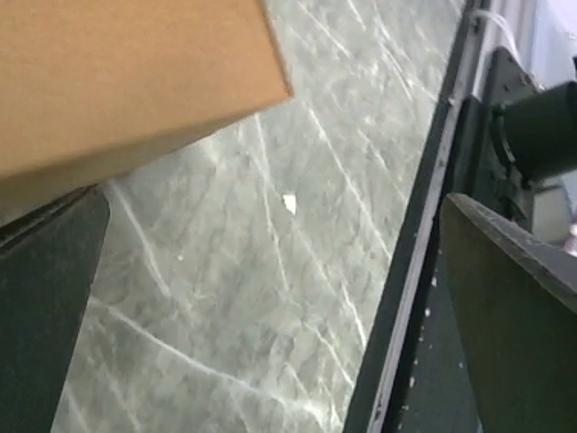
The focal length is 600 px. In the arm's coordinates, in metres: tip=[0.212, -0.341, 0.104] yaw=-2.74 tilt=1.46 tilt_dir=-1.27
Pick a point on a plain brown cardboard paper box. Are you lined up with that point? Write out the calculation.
Plain brown cardboard paper box: pixel (14, 46)
Where the gripper would land if it went straight down: (99, 285)
Offset right in the image: about -0.068 m
Offset up in the image: about 0.012 m
Image right, in the arm's axes = (cos(yaw), sin(yaw)) = (cos(-2.74), sin(-2.74)) = (-0.920, -0.391)
Image up, in the arm's axes = (-sin(yaw), cos(yaw)) = (0.391, -0.920)
Move = offset right * image right + offset up * image up = -0.068 * (-0.920, -0.391) + 0.012 * (0.391, -0.920) = (0.067, 0.016) m
New position = tip + move = (0.212, -0.341) + (0.067, 0.016) = (0.279, -0.325) m
Distance to move = sqrt(0.067^2 + 0.016^2) = 0.069 m
Lined up (within 0.02 m)? 0.069 >= 0.02, so no
